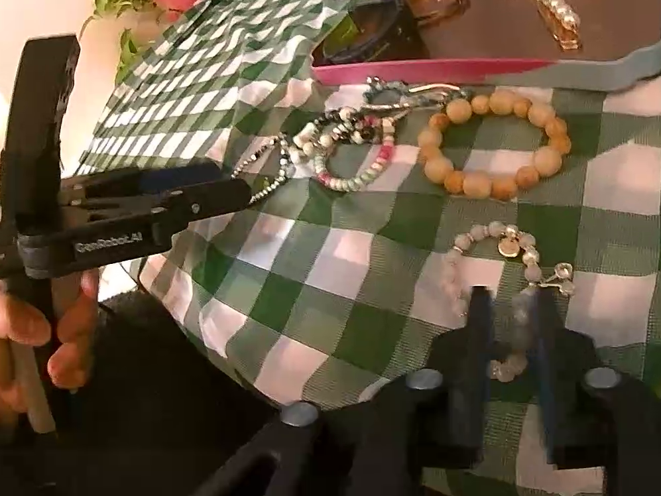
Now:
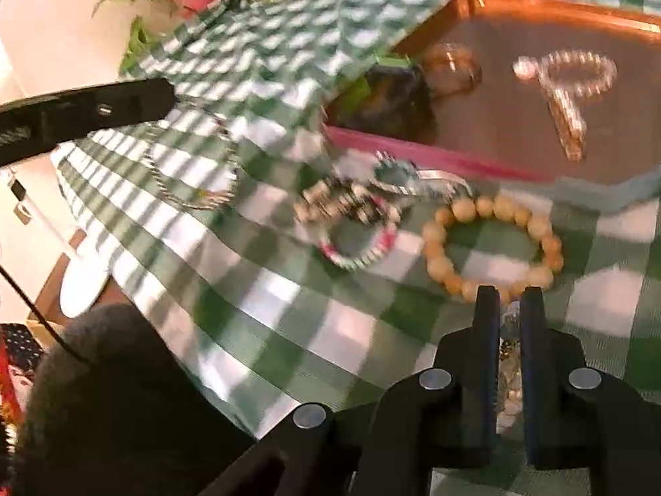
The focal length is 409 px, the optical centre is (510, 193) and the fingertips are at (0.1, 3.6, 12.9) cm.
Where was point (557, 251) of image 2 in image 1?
[563, 133]
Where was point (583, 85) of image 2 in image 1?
out of view
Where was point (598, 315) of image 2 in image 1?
[619, 196]
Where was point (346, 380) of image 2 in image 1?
[345, 306]
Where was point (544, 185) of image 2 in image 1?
[542, 71]
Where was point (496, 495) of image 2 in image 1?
[520, 414]
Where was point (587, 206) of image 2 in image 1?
[590, 88]
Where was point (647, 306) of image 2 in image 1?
out of view
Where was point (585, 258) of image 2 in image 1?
[596, 139]
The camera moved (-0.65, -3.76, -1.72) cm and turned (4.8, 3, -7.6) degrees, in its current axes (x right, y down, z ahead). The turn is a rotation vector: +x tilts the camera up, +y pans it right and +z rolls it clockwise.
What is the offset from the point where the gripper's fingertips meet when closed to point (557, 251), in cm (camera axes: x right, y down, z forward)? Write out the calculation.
In image 1: (563, 133)
Lens distortion: small
Without the rotation = (563, 133) rotated by (-4.8, -3, 7.6) degrees = (546, 174)
Disparity in y = 174 - 251 = -77 px
Pixels from centre = 174 - 193 = -19 px
Depth = (focal length · move down - pixels from centre · move ahead) / disparity = (409 · (-3.76) - (-19) · (-1.72)) / (-77) = (-1537.84 - 32.68) / (-77) = -1570.52 / (-77) = 20.4 cm
Right of the camera = (x - centre x) · depth / focal length = (557 - 510) · 20.4 / 409 = 2.3 cm
Down from the camera = (y - centre y) · depth / focal length = (251 - 193) · 20.4 / 409 = 2.9 cm
Offset = (right, down, depth) - fingertips = (2.3, 2.9, 20.4) - (0.1, 3.6, 12.9) = (2.2, -0.7, 7.5) cm
Between the fingers? no
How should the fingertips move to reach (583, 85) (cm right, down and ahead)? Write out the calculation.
In image 1: out of view, so can't triangulate
Depth by eye ≈ 29.5 cm
Right of the camera ≈ 5.5 cm
Down from the camera ≈ -8.0 cm
Offset = (right, down, depth) - fingertips = (5.5, -8.0, 29.5) - (0.1, 3.6, 12.9) = (5.4, -11.6, 16.6) cm
Between the fingers? no
